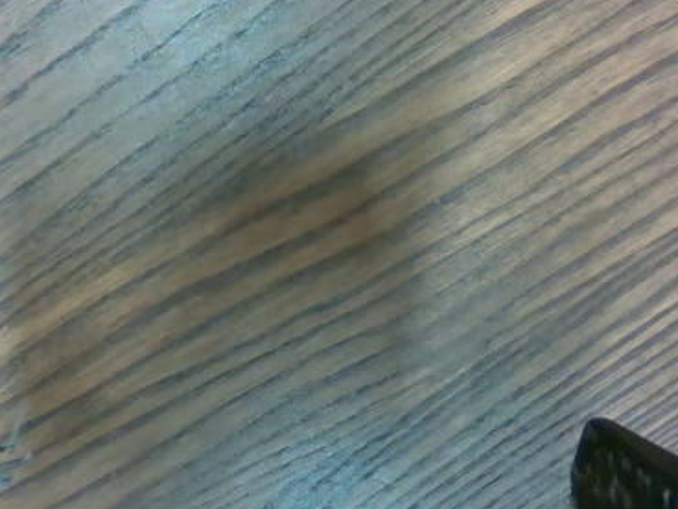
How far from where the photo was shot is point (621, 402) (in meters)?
0.167

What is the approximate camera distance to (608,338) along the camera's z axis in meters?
0.163

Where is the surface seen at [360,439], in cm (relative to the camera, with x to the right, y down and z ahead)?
(0.5, 4.8, 15.8)

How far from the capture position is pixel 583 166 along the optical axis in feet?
0.502

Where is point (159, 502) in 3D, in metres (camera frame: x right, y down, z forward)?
(-0.046, 0.064, 0.153)

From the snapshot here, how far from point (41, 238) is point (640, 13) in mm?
154

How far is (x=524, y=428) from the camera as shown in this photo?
0.164m

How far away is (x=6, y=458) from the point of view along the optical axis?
14.5cm

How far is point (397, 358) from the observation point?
0.155 m

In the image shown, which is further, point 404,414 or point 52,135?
point 404,414

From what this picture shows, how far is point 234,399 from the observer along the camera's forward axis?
0.495 ft

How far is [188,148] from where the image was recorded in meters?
0.138

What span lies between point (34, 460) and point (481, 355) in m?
0.117

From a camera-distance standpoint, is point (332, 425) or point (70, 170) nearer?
point (70, 170)

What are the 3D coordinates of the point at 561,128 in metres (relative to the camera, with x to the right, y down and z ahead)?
(0.054, -0.031, 0.150)

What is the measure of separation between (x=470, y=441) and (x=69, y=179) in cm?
12.1

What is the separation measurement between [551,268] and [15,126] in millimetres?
135

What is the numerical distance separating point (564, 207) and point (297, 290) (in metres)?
0.070

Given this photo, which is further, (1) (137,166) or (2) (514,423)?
(2) (514,423)

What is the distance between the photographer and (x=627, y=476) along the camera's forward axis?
0.086m

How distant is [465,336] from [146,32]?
107mm
